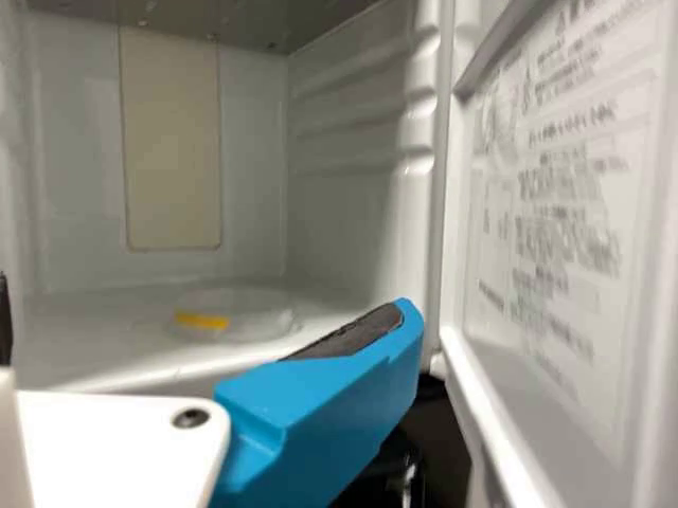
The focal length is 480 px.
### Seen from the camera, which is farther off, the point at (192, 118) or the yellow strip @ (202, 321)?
The point at (192, 118).

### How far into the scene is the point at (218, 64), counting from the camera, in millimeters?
Approx. 505 millimeters.

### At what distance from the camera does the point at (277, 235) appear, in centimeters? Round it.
Approx. 56 centimeters.

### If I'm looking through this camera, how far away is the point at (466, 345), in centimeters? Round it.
Approx. 33 centimeters.

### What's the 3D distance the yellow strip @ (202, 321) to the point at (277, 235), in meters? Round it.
Approx. 0.25 meters.

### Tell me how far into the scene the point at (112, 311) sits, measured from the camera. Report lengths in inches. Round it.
Approx. 16 inches.

